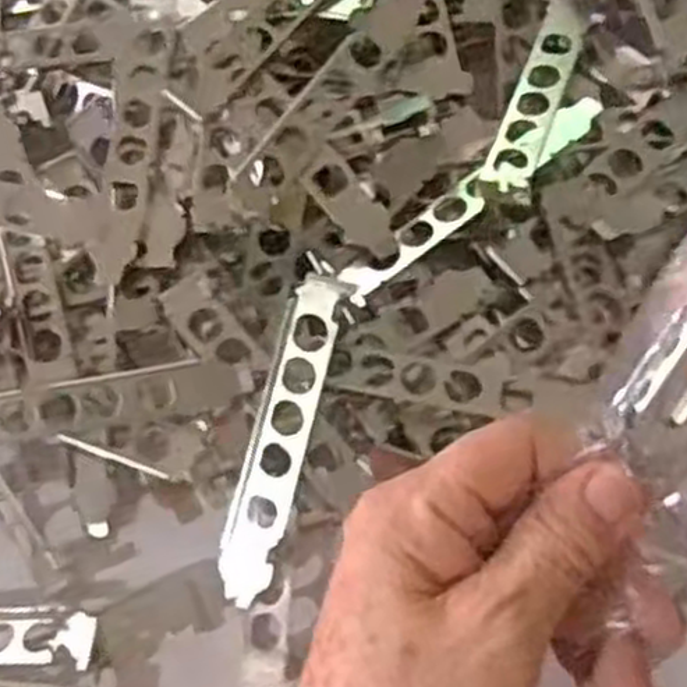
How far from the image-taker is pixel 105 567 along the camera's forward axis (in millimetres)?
380

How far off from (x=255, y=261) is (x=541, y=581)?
6.36 inches

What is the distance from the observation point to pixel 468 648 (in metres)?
0.278

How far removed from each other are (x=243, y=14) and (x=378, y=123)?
0.068m

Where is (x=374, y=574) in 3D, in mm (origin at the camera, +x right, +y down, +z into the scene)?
(8, 63, 291)

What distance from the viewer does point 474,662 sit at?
0.277m

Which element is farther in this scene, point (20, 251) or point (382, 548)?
point (20, 251)

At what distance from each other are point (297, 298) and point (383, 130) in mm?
78

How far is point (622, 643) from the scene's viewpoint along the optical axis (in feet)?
1.020

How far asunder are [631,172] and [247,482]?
0.190m

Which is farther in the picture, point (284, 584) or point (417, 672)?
point (284, 584)

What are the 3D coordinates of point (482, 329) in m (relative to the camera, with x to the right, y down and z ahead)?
(0.052, -0.006, 0.395)

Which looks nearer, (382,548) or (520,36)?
(382,548)

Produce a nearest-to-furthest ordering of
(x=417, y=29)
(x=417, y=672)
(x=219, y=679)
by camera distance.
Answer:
(x=417, y=672)
(x=219, y=679)
(x=417, y=29)

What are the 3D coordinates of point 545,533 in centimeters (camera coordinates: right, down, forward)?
(5.6, 5.3, 29.8)

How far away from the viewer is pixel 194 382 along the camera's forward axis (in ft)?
1.210

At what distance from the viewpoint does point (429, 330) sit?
1.278 feet

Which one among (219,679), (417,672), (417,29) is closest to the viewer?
(417,672)

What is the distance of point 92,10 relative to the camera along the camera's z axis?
16.92 inches

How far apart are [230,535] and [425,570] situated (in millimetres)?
101

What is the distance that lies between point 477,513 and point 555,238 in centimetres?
13.5

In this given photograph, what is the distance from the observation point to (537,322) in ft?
1.292

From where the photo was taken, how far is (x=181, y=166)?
39.3cm
